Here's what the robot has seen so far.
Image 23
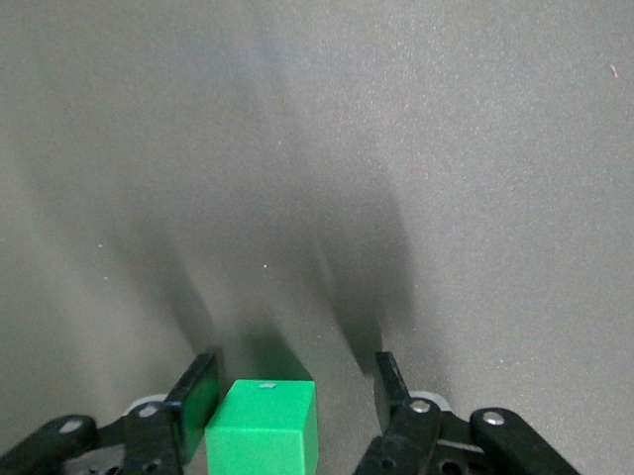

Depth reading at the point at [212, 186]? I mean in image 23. Somewhere near 150 mm.
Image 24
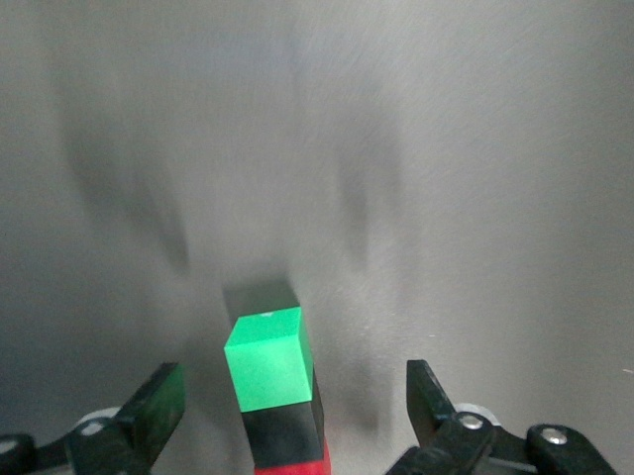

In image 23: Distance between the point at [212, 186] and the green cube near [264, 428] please That's roughly 90 mm.
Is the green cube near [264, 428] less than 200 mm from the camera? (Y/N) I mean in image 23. Y
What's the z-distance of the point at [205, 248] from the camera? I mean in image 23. Estimated at 153 mm.
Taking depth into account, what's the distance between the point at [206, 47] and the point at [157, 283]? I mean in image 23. Estimated: 94 mm.
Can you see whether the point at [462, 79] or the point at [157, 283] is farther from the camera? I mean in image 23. The point at [157, 283] is the more distant one.
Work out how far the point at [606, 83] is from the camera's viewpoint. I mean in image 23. 131 mm.
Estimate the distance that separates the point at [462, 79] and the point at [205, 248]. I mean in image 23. About 115 mm apart.
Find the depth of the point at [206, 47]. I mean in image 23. Roughly 143 mm from the viewpoint.
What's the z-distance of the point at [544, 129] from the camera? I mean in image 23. 135 mm.
